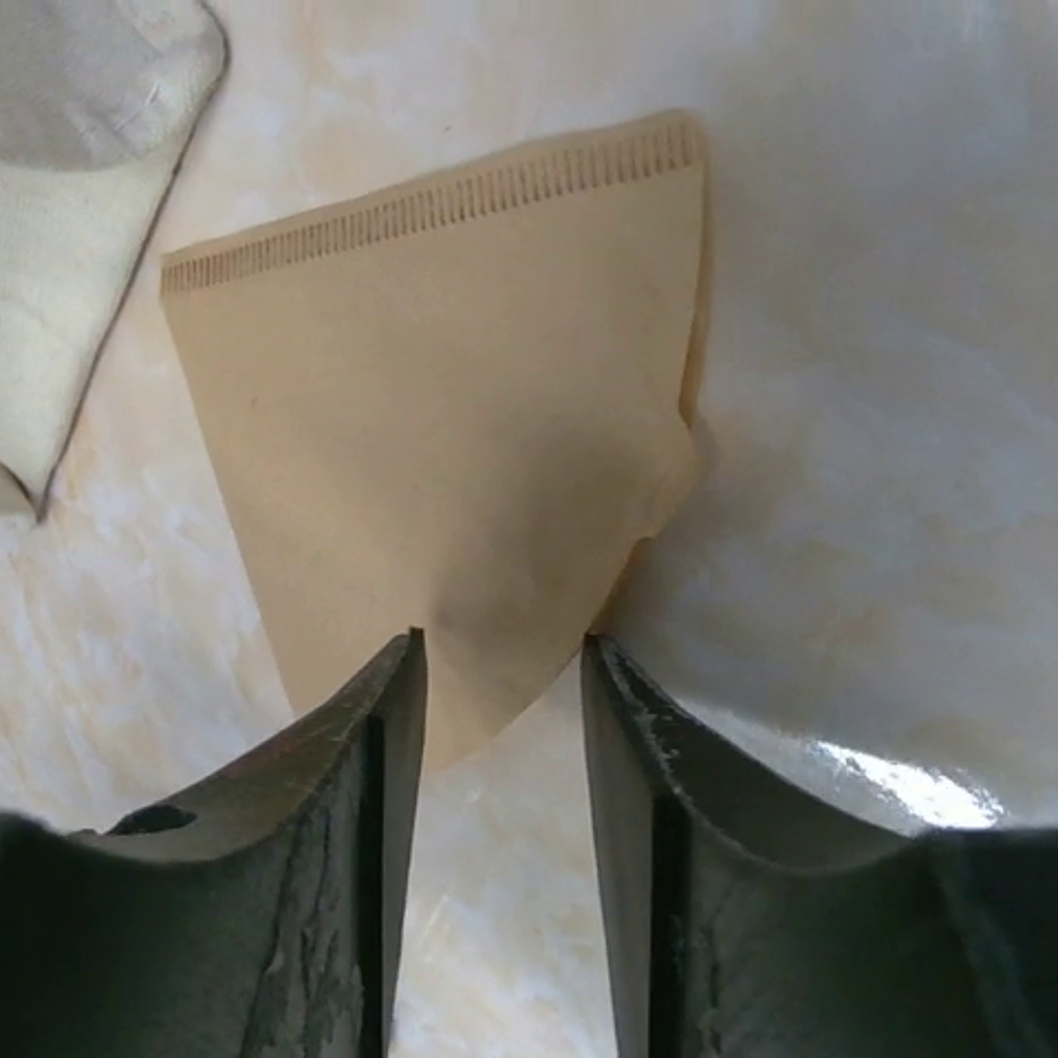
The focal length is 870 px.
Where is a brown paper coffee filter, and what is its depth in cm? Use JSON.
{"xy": [435, 362], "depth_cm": 14.6}
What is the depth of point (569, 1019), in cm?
19.3
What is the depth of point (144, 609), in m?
0.224
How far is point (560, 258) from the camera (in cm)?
12.7
